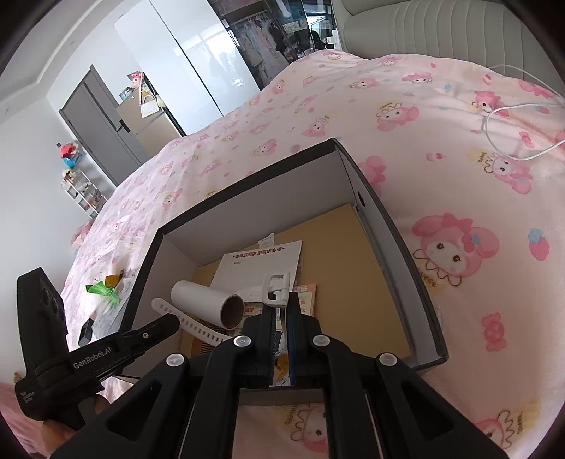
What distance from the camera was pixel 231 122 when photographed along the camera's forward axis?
900 millimetres

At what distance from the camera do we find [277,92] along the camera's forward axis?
811mm

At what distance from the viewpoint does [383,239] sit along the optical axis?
0.551ft

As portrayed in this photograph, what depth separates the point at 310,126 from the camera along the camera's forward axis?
462 mm

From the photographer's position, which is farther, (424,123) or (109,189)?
(109,189)

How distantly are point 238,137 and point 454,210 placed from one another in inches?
29.09

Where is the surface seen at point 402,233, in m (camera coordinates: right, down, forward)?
(0.122, -0.008, 0.192)

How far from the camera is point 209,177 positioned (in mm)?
589

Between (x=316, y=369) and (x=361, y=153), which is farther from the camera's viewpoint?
(x=361, y=153)

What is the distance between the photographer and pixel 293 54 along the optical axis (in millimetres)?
1282

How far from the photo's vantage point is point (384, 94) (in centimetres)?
34.1

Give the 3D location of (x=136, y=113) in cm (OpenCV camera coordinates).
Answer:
(-135.5, -120.3, 145.7)

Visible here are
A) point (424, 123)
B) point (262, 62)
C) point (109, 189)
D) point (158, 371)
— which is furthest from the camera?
point (109, 189)

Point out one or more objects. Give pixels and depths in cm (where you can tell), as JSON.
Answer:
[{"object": "white cable", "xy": [486, 124]}, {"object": "white watch strap", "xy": [184, 319], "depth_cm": 18.4}]

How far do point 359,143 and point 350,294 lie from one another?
0.248 metres

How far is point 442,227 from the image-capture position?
16.4cm

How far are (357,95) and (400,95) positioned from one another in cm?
11.1

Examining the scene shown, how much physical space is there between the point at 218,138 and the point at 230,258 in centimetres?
69.6
